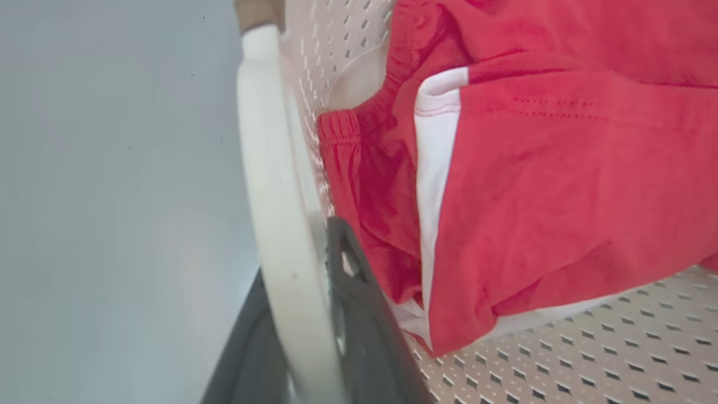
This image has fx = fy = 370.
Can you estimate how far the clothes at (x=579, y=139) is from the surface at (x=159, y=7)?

about 0.448 m

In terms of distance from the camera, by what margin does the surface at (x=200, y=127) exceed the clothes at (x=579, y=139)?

about 0.268 m

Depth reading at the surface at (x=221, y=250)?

about 0.407 m

